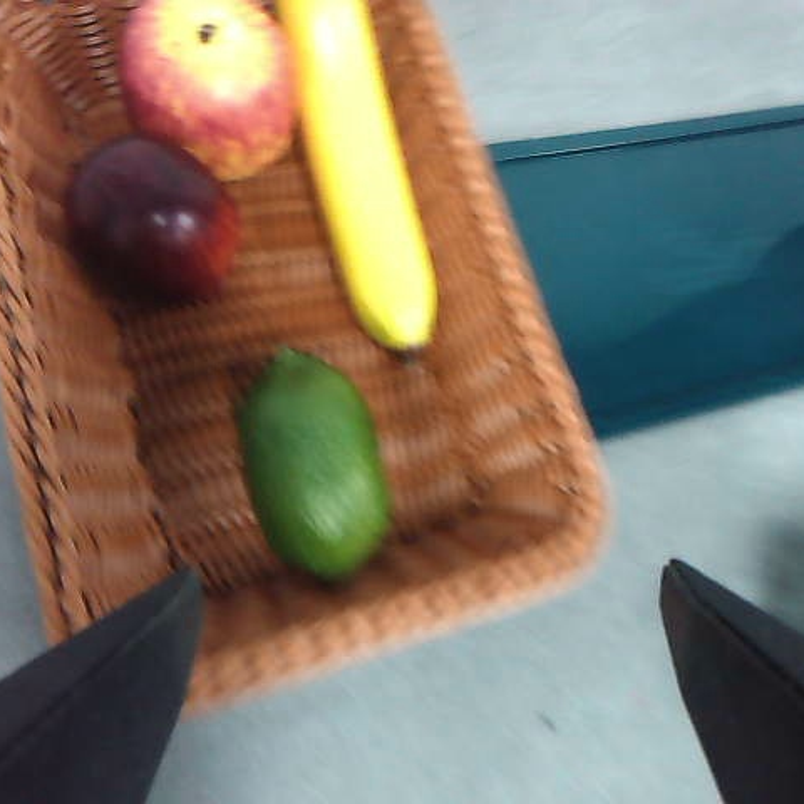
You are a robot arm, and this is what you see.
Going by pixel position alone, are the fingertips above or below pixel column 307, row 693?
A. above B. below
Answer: A.
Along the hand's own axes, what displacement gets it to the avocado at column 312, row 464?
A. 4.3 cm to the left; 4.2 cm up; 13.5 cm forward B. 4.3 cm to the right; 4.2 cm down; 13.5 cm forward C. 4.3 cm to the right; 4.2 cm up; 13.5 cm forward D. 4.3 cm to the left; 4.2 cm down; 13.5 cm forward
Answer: D.
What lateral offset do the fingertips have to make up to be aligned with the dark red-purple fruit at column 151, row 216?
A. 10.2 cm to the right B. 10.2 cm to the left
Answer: B.
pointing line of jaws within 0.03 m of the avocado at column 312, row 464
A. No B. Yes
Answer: A.
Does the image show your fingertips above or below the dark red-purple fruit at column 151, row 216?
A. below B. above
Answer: A.
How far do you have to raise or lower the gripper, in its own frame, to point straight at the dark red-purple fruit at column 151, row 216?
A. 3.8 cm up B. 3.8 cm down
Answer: A.
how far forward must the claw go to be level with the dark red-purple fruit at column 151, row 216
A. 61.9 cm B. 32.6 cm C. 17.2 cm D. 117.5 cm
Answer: C.
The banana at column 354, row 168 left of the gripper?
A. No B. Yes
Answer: B.
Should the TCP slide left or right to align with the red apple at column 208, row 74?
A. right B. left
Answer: B.
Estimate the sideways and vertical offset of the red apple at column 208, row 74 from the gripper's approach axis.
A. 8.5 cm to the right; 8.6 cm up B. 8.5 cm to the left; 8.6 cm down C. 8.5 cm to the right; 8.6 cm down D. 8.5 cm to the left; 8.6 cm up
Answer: D.
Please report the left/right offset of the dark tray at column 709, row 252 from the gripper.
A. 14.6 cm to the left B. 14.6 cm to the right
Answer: B.
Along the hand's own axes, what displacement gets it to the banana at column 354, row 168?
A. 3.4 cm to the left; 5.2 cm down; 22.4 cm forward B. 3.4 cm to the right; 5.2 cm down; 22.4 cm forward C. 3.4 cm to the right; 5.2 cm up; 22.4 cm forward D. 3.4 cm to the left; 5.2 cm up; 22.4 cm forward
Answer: D.
